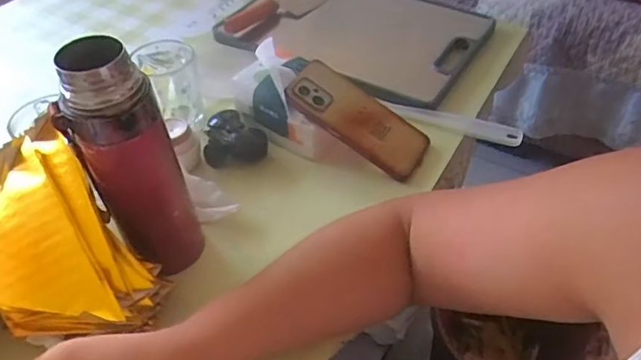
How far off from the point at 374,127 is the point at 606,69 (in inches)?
26.56

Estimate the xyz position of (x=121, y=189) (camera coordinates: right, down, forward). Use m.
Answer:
(-0.158, 0.007, 0.409)

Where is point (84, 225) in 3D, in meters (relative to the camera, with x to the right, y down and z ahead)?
(-0.181, 0.035, 0.394)

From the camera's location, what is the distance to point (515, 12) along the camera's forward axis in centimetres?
104.8

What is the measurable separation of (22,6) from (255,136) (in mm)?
512

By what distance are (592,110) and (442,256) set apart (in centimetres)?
85.0

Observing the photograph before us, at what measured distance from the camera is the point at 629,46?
955 mm

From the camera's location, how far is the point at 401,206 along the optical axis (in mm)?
427

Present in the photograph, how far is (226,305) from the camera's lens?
357 mm

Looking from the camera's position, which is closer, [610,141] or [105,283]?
[105,283]

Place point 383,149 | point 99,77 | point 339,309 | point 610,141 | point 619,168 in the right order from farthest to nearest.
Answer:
point 610,141 → point 383,149 → point 339,309 → point 99,77 → point 619,168

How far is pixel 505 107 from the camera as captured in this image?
112.4cm

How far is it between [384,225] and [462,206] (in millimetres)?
64

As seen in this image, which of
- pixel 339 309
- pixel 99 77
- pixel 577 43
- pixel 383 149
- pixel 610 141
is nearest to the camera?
pixel 99 77

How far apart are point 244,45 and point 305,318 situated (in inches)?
18.92

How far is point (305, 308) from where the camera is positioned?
1.221ft

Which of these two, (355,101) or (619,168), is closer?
(619,168)

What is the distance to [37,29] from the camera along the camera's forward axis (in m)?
0.790

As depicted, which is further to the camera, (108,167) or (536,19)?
(536,19)

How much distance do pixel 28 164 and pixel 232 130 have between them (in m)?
0.210

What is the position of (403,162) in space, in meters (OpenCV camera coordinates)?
(0.090, -0.019, 0.554)

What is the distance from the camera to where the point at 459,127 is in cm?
60.9

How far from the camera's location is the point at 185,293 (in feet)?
1.498
